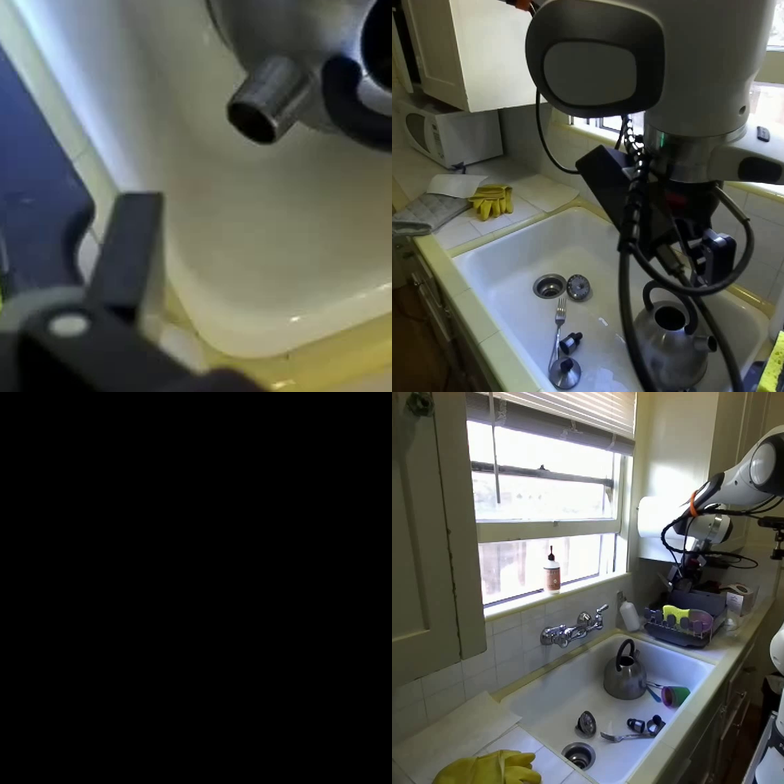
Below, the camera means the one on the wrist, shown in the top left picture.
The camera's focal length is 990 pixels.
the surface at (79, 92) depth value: 49 cm
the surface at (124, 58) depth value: 56 cm
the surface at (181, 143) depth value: 63 cm
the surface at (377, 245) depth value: 60 cm
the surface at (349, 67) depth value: 52 cm
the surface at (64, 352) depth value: 11 cm
